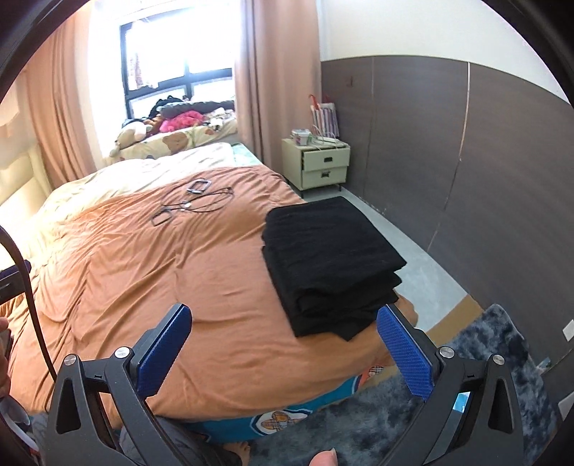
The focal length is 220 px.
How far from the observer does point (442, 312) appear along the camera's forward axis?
0.900 metres

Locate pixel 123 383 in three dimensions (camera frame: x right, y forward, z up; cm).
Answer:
(-5.7, 5.3, -5.0)

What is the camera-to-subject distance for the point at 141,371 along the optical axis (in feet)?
0.211

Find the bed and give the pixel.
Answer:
(201, 287)

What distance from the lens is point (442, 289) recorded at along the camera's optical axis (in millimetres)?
1006

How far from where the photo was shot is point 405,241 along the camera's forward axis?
1369 millimetres

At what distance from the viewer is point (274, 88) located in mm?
1375

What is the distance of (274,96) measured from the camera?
1413 millimetres

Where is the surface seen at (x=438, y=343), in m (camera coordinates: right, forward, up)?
(0.698, 0.778, -0.461)

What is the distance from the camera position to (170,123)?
4.797ft

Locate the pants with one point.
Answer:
[328, 264]

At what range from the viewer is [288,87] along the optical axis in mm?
1397
